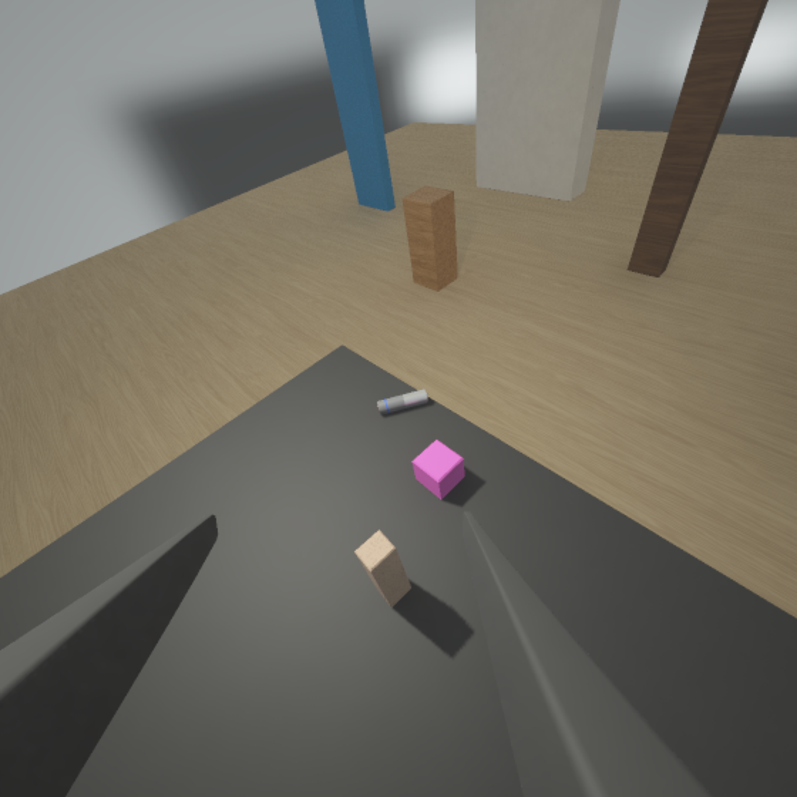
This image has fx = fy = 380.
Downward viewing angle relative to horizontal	46°
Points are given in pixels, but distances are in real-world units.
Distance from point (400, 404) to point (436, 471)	99 mm
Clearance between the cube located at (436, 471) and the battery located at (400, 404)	65 mm
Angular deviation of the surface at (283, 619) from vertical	90°
